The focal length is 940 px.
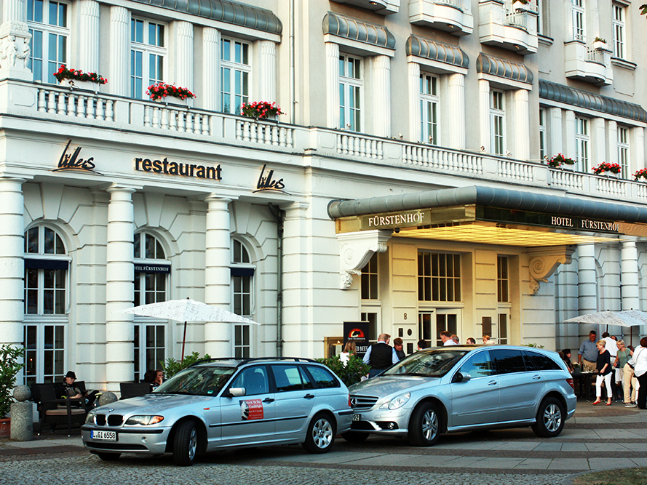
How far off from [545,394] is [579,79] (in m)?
19.3

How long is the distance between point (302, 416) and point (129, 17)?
1157cm

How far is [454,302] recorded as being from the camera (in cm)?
2860

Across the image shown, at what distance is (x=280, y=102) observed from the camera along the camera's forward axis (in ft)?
81.2

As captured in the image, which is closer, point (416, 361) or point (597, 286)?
point (416, 361)

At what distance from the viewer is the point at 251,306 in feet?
79.4

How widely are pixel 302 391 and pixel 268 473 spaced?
239cm

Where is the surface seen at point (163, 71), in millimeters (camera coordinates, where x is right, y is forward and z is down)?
(-3921, 23012, -4189)

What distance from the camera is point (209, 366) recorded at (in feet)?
50.1

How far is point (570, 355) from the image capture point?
32.8m

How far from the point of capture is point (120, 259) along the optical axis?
20660 millimetres

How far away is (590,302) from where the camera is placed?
107ft

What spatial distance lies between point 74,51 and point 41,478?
11.7 metres

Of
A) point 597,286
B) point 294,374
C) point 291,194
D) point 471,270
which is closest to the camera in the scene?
point 294,374

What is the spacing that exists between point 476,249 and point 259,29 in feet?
31.8

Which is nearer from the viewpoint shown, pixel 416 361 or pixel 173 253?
pixel 416 361

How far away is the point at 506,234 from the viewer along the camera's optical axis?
25.8 metres

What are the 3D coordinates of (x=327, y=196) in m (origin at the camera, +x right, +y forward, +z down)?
(0.11, 24.39, -1.19)

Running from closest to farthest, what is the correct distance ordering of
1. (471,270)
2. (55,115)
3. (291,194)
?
(55,115), (291,194), (471,270)

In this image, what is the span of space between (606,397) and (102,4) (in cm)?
1789

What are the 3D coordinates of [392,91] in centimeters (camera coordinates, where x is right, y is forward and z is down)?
(196, 2655, -427)

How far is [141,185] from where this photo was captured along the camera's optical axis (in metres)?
21.0

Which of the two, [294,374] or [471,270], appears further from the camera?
[471,270]
